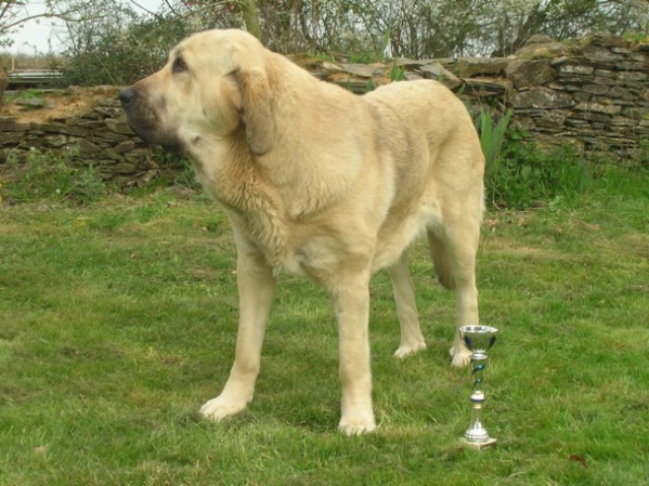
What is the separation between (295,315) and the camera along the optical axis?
5.99 m

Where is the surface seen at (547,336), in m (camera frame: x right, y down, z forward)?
(1.45, 0.60, 5.58)

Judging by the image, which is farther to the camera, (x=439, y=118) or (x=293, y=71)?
(x=439, y=118)

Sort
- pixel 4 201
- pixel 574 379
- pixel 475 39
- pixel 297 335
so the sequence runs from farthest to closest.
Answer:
1. pixel 475 39
2. pixel 4 201
3. pixel 297 335
4. pixel 574 379

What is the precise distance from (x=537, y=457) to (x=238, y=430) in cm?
133

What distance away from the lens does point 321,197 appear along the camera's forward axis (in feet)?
12.6

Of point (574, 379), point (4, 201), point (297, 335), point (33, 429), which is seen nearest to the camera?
point (33, 429)

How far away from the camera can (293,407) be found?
14.0 ft

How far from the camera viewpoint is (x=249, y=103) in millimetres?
3709

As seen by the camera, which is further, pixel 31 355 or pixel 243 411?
pixel 31 355

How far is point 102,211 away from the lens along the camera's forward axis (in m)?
9.09

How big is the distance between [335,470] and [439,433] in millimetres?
624

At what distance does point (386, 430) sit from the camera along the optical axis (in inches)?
155

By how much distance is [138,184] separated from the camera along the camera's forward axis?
10.3m

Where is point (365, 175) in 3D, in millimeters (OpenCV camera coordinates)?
(192, -314, 4020)

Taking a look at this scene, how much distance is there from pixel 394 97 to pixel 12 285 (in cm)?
346

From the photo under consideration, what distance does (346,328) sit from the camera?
159 inches

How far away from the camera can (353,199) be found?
12.9 feet

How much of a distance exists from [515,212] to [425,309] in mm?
3403

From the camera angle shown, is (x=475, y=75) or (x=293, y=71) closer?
(x=293, y=71)

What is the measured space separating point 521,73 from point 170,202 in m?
4.49

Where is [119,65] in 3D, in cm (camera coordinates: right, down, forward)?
(-276, -239, 1157)

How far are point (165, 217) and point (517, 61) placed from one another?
4.72 meters
